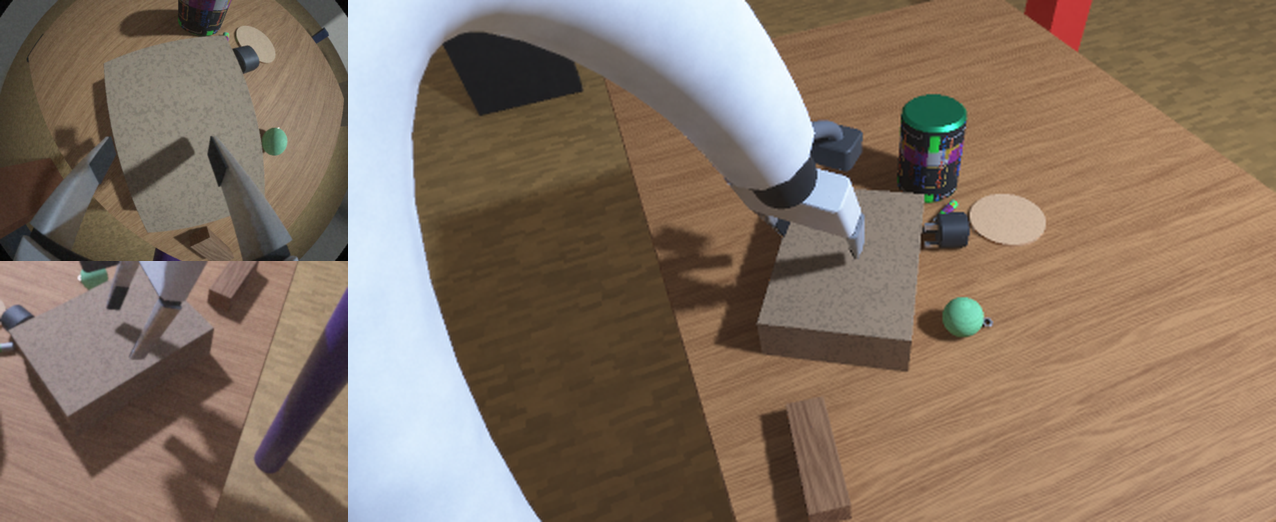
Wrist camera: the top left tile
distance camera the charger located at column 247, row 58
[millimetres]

128 millimetres

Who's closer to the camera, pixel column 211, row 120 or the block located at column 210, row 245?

pixel column 211, row 120

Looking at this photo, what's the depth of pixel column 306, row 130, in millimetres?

160 millimetres

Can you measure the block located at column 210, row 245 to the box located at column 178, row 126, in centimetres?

18.8 centimetres

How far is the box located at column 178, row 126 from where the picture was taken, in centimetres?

11.4 centimetres

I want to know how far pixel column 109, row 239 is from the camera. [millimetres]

907 millimetres

